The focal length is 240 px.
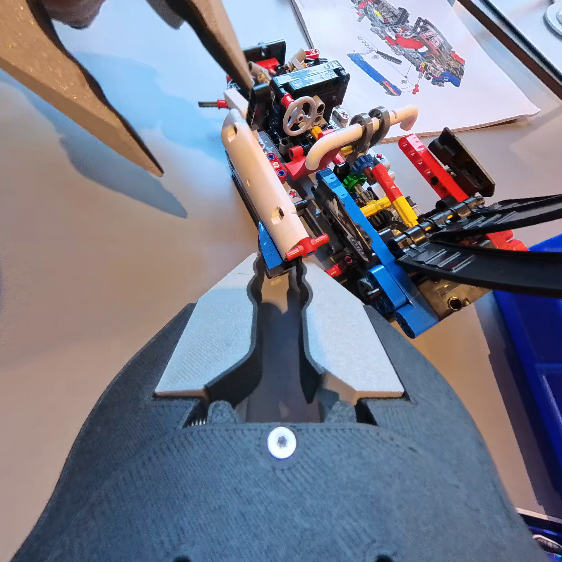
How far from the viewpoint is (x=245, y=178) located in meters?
0.15

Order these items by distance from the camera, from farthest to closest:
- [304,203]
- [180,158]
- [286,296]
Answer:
[180,158] → [286,296] → [304,203]

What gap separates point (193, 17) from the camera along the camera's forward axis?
101mm

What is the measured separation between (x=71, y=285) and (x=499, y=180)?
348 mm

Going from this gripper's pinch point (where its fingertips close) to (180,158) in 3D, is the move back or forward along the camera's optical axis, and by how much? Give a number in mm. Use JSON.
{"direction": "forward", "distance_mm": 39}

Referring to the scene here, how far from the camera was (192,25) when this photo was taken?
106 mm

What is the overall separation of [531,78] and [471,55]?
70 millimetres

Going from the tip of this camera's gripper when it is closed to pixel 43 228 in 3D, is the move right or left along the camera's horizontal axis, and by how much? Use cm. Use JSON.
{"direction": "left", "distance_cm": 16.4}

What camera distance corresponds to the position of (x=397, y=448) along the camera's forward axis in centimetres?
4.9

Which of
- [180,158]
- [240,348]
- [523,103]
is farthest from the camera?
[523,103]

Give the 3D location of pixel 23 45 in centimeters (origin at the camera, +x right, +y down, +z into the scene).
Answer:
(-9.4, -8.5, 8.6)

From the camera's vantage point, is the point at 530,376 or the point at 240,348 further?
the point at 530,376

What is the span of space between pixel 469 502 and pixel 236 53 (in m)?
0.17

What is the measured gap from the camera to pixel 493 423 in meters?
0.15

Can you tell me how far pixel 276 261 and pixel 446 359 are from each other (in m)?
0.13

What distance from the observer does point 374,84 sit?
9.21 inches

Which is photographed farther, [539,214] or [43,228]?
[43,228]

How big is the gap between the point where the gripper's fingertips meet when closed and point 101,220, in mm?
132

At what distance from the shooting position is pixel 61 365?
5.45 inches

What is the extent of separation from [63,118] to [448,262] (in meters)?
0.29

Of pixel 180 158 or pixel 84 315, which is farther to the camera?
pixel 180 158

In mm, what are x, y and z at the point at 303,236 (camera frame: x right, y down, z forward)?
(12, -23, 124)

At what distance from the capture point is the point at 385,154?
0.687 feet

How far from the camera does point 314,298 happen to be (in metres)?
0.10

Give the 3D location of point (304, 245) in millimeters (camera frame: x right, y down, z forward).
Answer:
(12, -19, 123)

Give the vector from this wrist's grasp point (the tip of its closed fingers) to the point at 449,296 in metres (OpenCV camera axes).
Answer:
(0.082, 0.022, -0.039)

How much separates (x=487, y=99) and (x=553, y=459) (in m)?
0.31
